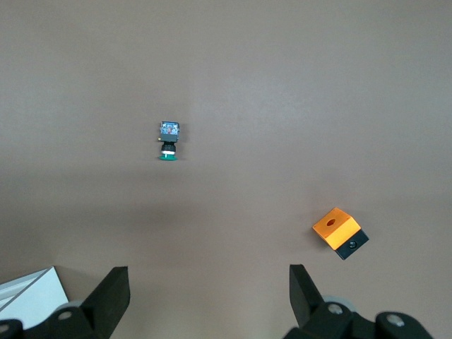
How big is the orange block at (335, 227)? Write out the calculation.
Actual span ≈ 7.2 cm
Opposite edges: (323, 239), (350, 215)
Span in the image = √((350 − 323)² + (239 − 215)²) = 36 px
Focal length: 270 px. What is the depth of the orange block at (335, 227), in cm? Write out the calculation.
Depth = focal length × actual span ÷ span in the image = 270 × 7.2 ÷ 36 = 54.0 cm
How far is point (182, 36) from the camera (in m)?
0.549
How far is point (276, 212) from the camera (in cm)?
61.5
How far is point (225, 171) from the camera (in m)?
0.596
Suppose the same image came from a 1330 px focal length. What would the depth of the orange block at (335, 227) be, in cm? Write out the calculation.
Depth = focal length × actual span ÷ span in the image = 1330 × 7.2 ÷ 36 = 266.0 cm
